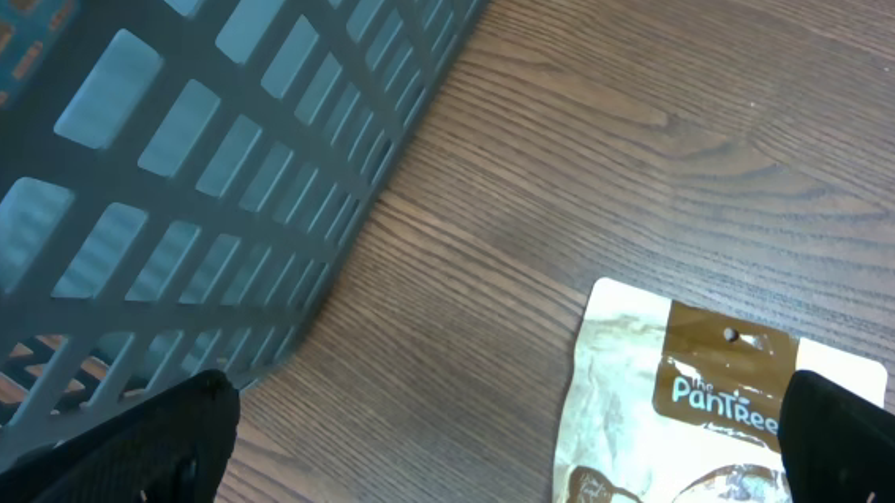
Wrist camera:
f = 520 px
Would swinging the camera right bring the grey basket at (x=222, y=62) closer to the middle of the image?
no
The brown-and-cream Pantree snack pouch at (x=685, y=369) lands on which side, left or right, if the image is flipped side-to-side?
left
